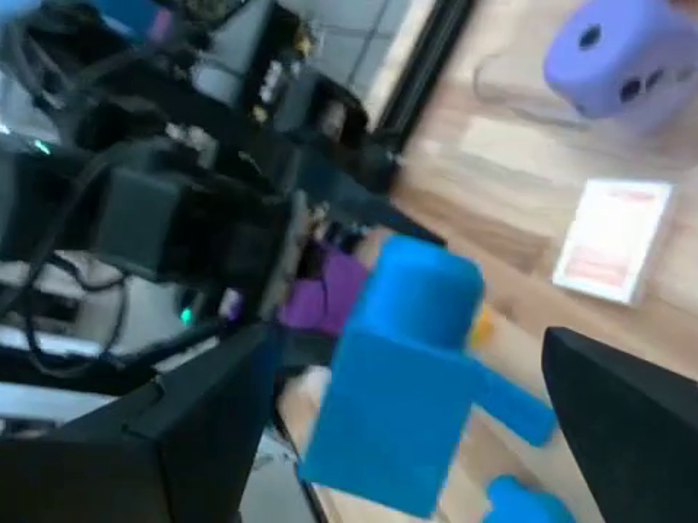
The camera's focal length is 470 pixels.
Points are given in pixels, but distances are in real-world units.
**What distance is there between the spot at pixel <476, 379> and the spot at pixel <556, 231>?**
approximately 353 mm

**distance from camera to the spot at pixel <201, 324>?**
approximately 651 mm

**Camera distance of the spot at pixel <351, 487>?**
approximately 103 mm

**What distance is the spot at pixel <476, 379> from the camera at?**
approximately 100 mm

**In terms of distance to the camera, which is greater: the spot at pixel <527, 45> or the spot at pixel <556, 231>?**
the spot at pixel <527, 45>

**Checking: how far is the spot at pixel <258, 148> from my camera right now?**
approximately 572 mm

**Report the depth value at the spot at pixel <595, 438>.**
approximately 84 mm

